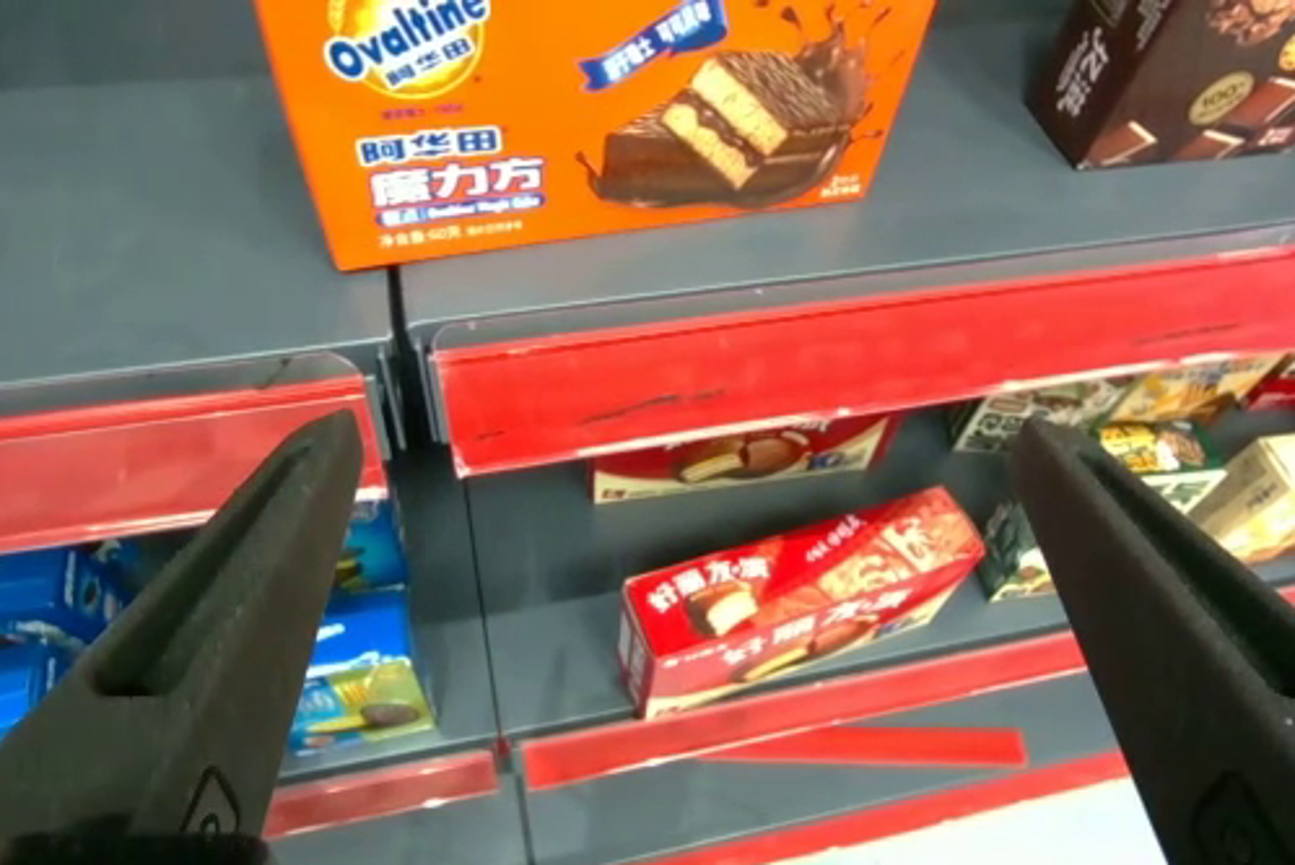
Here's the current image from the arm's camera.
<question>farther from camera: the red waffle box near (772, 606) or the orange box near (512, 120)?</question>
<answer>The red waffle box is the farther one.</answer>
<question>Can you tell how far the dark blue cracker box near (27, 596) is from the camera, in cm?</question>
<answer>Depth: 47.4 cm.</answer>
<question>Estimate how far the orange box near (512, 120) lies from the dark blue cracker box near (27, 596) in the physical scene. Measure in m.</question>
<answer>Approximately 0.427 m.</answer>
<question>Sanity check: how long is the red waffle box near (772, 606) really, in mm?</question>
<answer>Approximately 257 mm.</answer>
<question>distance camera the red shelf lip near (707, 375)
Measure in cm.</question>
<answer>Estimated at 26.6 cm.</answer>
